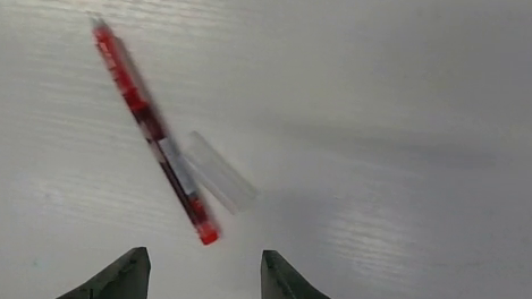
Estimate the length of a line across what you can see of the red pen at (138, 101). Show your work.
Physical size ≈ 12.1 cm
Edge pixels: (95, 19), (212, 242)
Size in the image = √((212 - 95)² + (242 - 19)²) = 252 px
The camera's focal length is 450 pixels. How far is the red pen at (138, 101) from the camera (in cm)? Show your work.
Depth = focal length × physical size / size in the image = 450 × 12.1 / 252 = 21.6 cm
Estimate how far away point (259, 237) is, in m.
0.23
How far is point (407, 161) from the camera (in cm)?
20.5
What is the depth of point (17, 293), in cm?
26.8
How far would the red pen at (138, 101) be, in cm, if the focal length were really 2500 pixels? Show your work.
Depth = focal length × physical size / size in the image = 2500 × 12.1 / 252 = 120.0 cm
